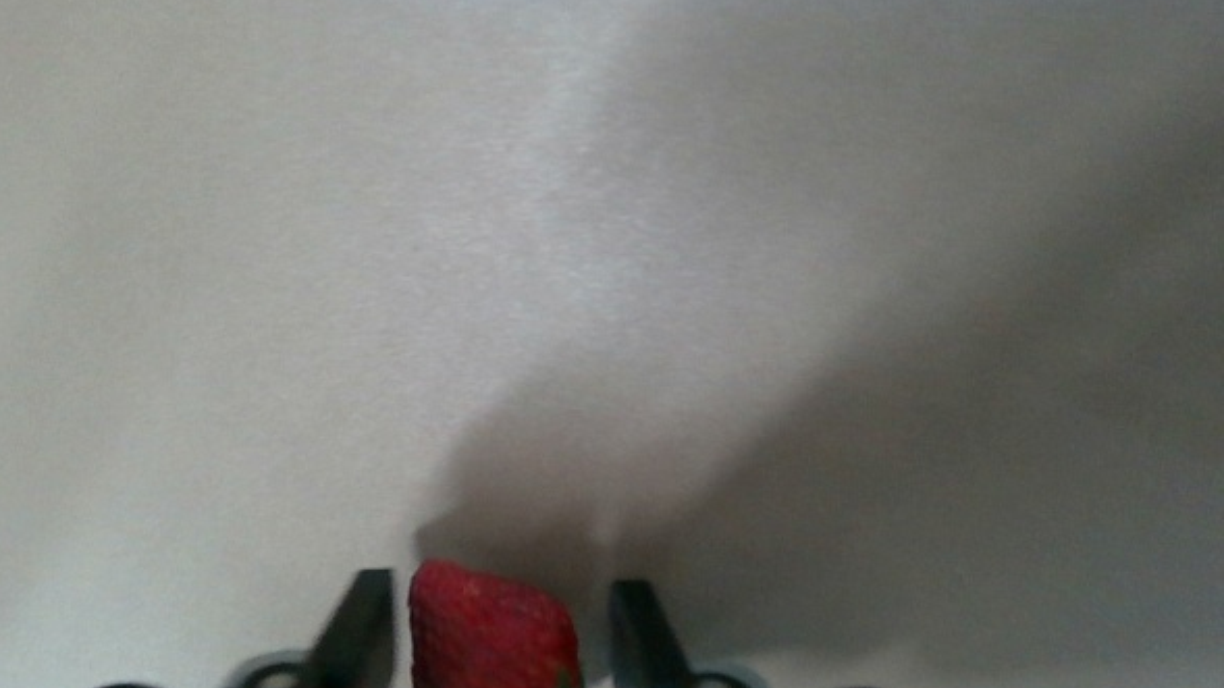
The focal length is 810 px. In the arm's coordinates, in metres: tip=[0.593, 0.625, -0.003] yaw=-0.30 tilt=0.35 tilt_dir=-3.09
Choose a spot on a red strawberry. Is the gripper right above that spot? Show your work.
Red strawberry: pixel (497, 674)
Going straight down, the gripper lands at: (511, 616)
Offset right in the picture ≈ 0.008 m
Offset up in the picture ≈ 0.007 m (as if seen from straight overhead; perspective puts the point's pixel below the landing spot)
Picture right, in the arm's axes = (cos(yaw), sin(yaw)) = (cos(-0.30), sin(-0.30)) = (0.955, -0.296)
Picture up, in the arm's axes = (-sin(yaw), cos(yaw)) = (0.296, 0.955)
Move = offset right · picture right + offset up · picture up = 0.008 · (0.955, -0.296) + 0.007 · (0.296, 0.955) = (0.010, 0.004) m
New position = tip + move = (0.593, 0.625) + (0.010, 0.004) = (0.603, 0.629) m
Length of the move = √(0.010² + 0.004²) = 0.011 m
Lined up (within 0.02 m)? 0.011 < 0.02, so yes
